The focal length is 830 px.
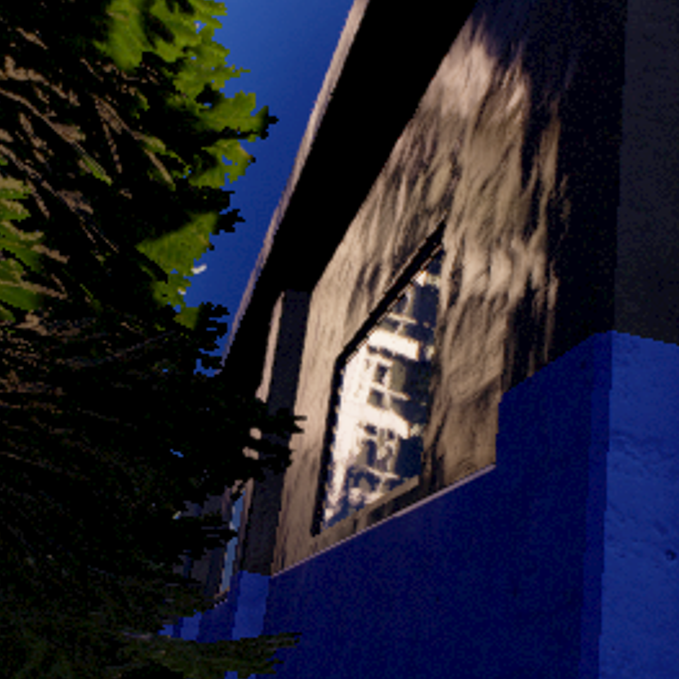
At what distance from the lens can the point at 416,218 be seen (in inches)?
358

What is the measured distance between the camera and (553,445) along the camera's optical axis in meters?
3.86

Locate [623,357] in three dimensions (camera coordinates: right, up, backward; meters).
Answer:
(1.17, -0.10, -3.71)

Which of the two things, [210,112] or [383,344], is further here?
[383,344]

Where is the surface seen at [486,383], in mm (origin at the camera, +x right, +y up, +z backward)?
(1020, -351, -6143)

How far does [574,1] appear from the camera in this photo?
196 inches

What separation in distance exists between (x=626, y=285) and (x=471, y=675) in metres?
2.74

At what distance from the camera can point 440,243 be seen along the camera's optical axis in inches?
331

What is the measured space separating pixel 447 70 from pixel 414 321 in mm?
2648

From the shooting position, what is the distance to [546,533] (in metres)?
3.72

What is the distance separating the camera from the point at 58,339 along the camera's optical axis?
10.7ft

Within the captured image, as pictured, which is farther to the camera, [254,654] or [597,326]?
[254,654]

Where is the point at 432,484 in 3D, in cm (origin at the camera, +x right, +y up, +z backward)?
(72, -119, -670)

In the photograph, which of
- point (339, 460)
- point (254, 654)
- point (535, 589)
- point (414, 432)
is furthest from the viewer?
point (339, 460)

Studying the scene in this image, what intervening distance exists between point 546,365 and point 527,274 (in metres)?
0.66

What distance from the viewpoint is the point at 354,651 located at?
760 cm

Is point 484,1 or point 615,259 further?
point 484,1

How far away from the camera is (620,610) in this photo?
3.28 metres

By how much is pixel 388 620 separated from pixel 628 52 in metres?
4.62

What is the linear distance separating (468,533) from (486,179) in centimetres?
301

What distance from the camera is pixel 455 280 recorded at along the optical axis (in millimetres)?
7374

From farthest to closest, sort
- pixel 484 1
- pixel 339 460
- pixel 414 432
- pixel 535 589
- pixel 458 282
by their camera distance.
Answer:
pixel 339 460 > pixel 484 1 > pixel 414 432 > pixel 458 282 > pixel 535 589

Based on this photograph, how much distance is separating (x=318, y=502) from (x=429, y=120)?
15.8 feet
